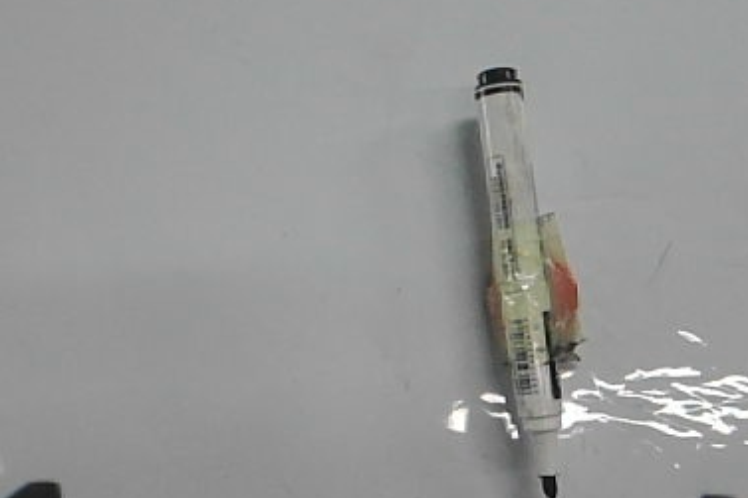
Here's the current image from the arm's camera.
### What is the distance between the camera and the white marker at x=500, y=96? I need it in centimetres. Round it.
31 centimetres.

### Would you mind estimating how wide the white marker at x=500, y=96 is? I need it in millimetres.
16 millimetres.

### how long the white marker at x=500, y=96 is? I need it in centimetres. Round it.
14 centimetres.

